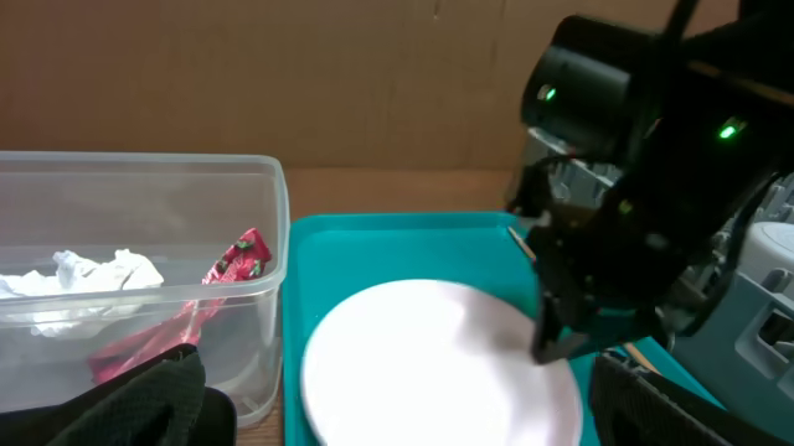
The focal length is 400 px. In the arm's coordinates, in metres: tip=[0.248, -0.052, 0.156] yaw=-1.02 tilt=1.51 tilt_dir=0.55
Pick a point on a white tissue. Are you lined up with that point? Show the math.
White tissue: pixel (83, 276)
Spot straight below the gripper: below the image
Error right in the image: about -0.211 m
Error up in the image: about 0.163 m
Image right, in the arm's axes = (cos(yaw), sin(yaw)) = (cos(-1.02), sin(-1.02)) = (0.523, -0.852)
Image up, in the arm's axes = (-sin(yaw), cos(yaw)) = (0.852, 0.523)
Move = error right * image right + error up * image up = -0.211 * (0.523, -0.852) + 0.163 * (0.852, 0.523) = (0.029, 0.265) m
Target = tip + move = (0.248, -0.052) + (0.029, 0.265) = (0.277, 0.213) m
Distance to move = sqrt(0.029^2 + 0.265^2) = 0.267 m
Lined up (within 0.02 m)? 0.267 >= 0.02, so no
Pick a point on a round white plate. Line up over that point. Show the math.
Round white plate: pixel (423, 377)
Spot straight below the gripper: below the image
Error right in the image: about 0.040 m
Error up in the image: about 0.132 m
Image right, in the arm's axes = (cos(yaw), sin(yaw)) = (cos(-1.02), sin(-1.02)) = (0.523, -0.852)
Image up, in the arm's axes = (-sin(yaw), cos(yaw)) = (0.852, 0.523)
Move = error right * image right + error up * image up = 0.040 * (0.523, -0.852) + 0.132 * (0.852, 0.523) = (0.133, 0.035) m
Target = tip + move = (0.248, -0.052) + (0.133, 0.035) = (0.381, -0.017) m
Distance to move = sqrt(0.133^2 + 0.035^2) = 0.138 m
Lined up to begin with (within 0.02 m)? 0.138 >= 0.02, so no
